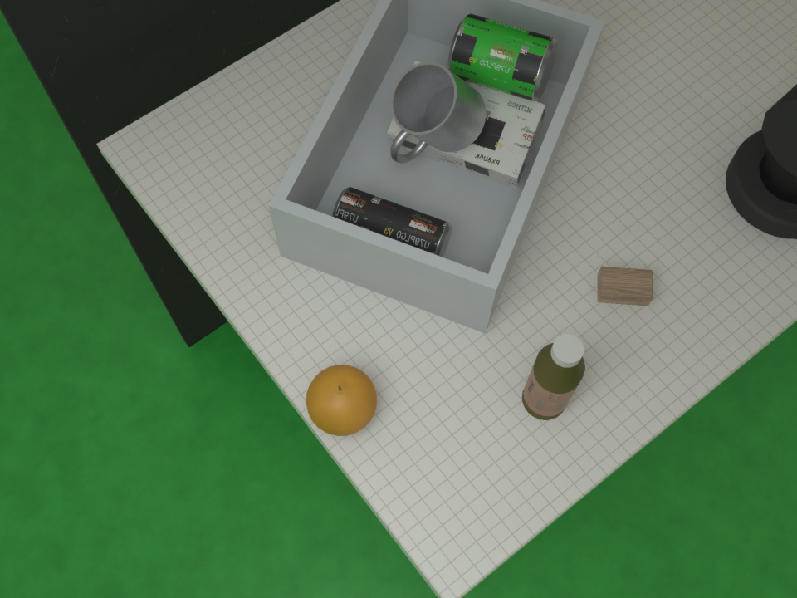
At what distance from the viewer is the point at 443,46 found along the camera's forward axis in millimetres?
1230

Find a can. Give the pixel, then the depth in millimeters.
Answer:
(502, 56), 1040 millimeters

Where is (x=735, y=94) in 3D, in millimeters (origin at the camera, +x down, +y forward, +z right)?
(-266, 1206, 437)

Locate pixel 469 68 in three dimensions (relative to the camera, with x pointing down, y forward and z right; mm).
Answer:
(-263, 1060, 81)

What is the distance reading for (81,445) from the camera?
76.18 inches

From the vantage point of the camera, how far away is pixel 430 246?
1.056 meters

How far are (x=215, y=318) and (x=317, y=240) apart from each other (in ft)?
3.373

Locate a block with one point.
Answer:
(625, 286)

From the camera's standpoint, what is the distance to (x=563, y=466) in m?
1.004

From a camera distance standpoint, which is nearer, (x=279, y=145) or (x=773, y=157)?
(x=773, y=157)

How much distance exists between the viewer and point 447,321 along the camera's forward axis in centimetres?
107.3

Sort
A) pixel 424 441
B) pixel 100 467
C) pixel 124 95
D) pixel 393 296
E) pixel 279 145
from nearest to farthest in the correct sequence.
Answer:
pixel 424 441, pixel 393 296, pixel 279 145, pixel 124 95, pixel 100 467

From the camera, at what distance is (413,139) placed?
3.616ft

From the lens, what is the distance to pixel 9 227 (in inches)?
84.43

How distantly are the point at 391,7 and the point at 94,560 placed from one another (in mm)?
1275

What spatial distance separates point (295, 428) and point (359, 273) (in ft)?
3.149

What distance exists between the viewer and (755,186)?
1.108 m

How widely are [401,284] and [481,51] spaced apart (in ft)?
0.911

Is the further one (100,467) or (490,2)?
(100,467)
